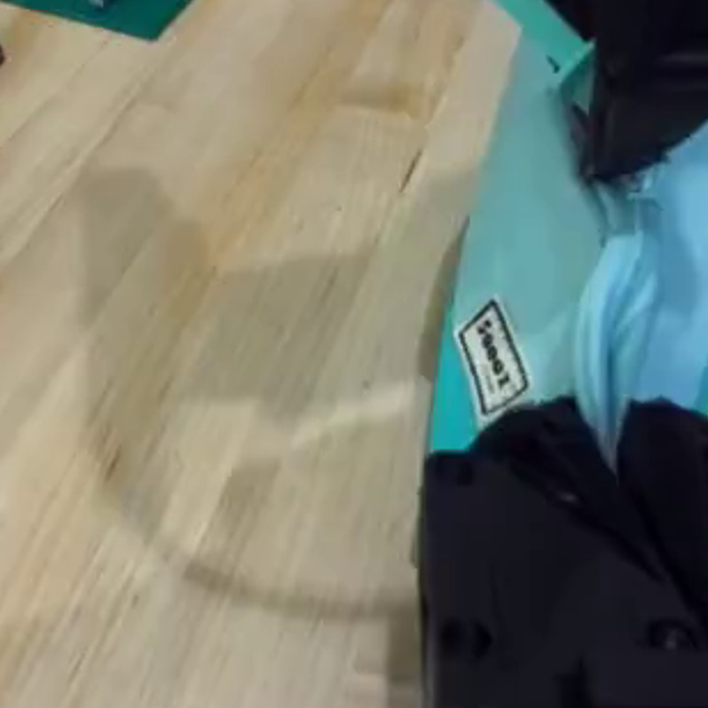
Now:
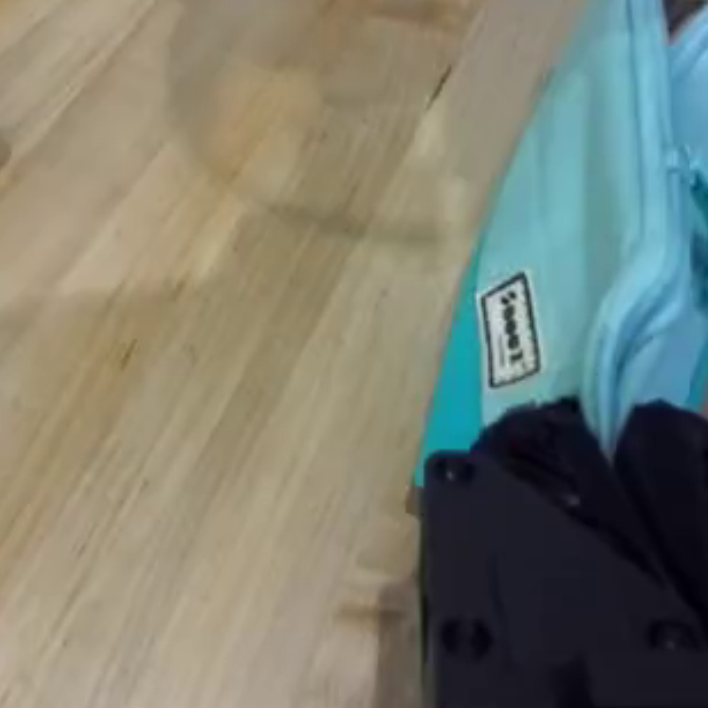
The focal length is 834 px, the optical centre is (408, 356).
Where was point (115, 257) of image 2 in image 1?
[97, 365]
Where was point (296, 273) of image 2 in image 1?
[278, 369]
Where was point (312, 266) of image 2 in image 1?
[294, 361]
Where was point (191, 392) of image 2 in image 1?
[178, 500]
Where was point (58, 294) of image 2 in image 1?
[41, 407]
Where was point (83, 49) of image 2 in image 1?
[58, 156]
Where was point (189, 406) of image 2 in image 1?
[176, 514]
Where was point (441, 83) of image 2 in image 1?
[411, 167]
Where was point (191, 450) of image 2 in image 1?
[180, 560]
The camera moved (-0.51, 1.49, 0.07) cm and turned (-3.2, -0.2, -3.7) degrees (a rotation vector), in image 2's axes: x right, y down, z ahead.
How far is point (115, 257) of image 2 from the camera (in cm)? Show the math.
Match in image 1: (97, 365)
Lens distortion: small
With the camera's turn undone = (97, 365) rotated by (3.2, 0.2, 3.7) degrees = (101, 298)
Shift in y = 298 - 257 = 41 px
Pixels from centre = 298 - 356 = -58 px
Depth = (focal length * move down - pixels from centre * move ahead) / shift = (834 * 1.49 - (-58) * 0.07) / 41 = (1242.66 - (-4.06)) / 41 = 1246.72 / 41 = 30.4 cm
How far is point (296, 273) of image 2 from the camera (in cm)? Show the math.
Match in image 1: (278, 369)
Lens distortion: small
With the camera's turn undone = (278, 369) rotated by (3.2, 0.2, 3.7) degrees = (282, 314)
Shift in y = 314 - 273 = 41 px
Pixels from centre = 314 - 356 = -42 px
Depth = (focal length * move down - pixels from centre * move ahead) / shift = (834 * 1.49 - (-42) * 0.07) / 41 = (1242.66 - (-2.94)) / 41 = 1245.6 / 41 = 30.4 cm
